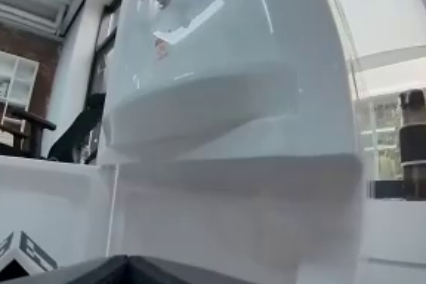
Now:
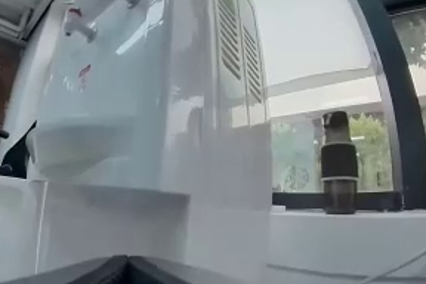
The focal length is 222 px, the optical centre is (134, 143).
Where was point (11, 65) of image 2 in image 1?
[50, 61]
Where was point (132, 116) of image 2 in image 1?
[285, 61]
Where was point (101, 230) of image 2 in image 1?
[209, 219]
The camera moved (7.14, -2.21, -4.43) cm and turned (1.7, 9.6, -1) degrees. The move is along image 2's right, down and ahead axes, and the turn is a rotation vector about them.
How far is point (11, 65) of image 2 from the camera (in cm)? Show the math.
In image 1: (50, 61)
Lens distortion: too large to triangulate
Estimated depth ≈ 311.3 cm
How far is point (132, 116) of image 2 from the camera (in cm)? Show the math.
In image 1: (285, 61)
Lens distortion: too large to triangulate
Estimated depth ≈ 17.1 cm
